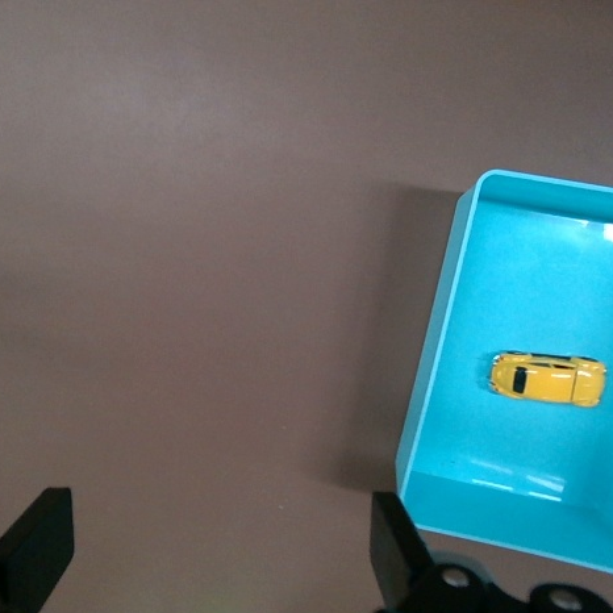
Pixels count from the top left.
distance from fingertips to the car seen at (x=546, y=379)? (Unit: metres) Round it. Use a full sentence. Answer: The separation between the fingertips and the car seen at (x=546, y=379) measures 0.44 metres.
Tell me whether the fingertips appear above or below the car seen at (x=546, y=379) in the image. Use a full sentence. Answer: The fingertips appear below the car seen at (x=546, y=379) in the image.
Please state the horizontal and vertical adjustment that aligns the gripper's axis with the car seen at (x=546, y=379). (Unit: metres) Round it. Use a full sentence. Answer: The sideways and vertical offset from the gripper's axis to the car seen at (x=546, y=379) is 0.29 metres to the right and 0.04 metres down.
